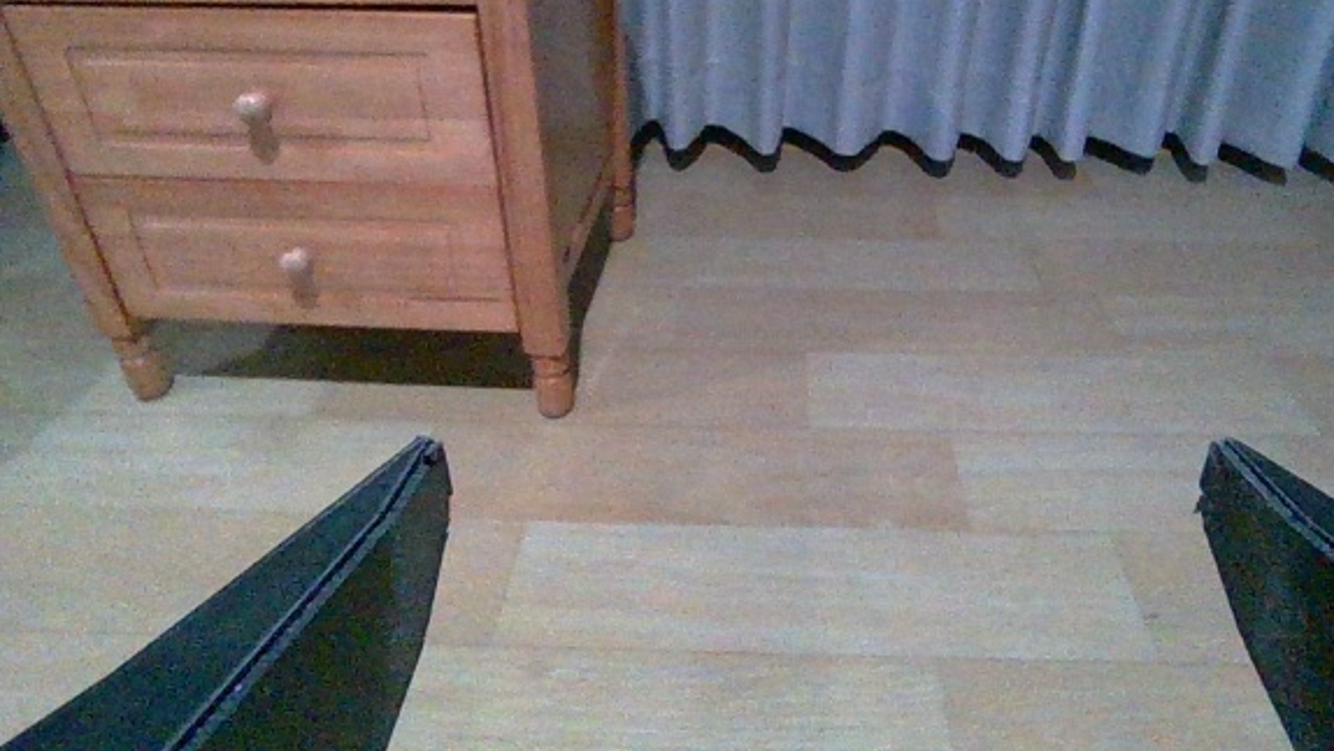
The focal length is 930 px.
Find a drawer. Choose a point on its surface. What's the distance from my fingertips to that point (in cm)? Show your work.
Where the fingertips would meet: at (816, 474), depth ≈ 10.0 cm
Drawer: at (152, 91), depth ≈ 71.8 cm
Ahead = object depth - fingertip depth = 71.8 - 10.0 = 61.8 cm
Right of the fingertips ≈ -47.1 cm
Down from the fingertips ≈ -15.9 cm
Total distance = sqrt(ahead^2 + right^2 + down^2) = sqrt(61.8^2 + (-47.1)^2 + (-15.9)^2) = 79.3 cm
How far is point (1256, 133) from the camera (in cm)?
109.9
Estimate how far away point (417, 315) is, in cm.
81.4
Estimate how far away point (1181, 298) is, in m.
1.103
